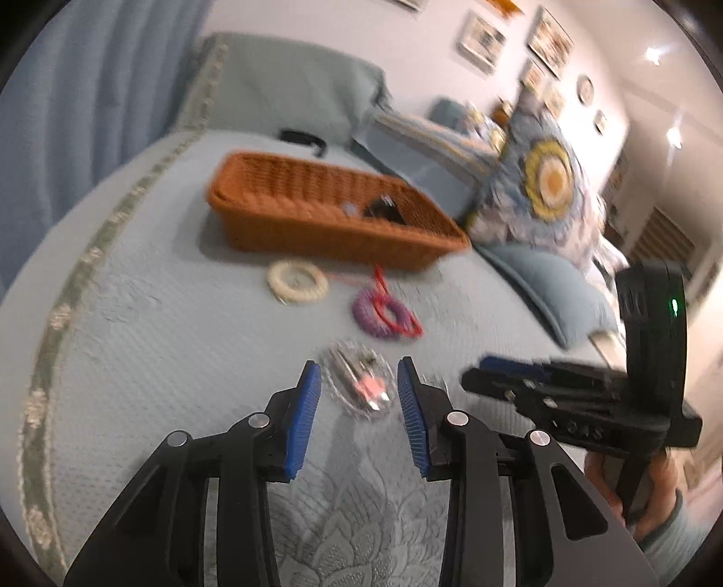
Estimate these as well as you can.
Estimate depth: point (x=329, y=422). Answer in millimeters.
About 160 millimeters from the camera.
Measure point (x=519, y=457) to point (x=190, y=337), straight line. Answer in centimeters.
Close to 19.8 centimeters.
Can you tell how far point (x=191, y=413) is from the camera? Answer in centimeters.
13.0 centimeters, roughly.
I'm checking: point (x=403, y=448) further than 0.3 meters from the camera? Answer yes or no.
no
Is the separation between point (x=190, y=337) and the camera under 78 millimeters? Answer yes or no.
no
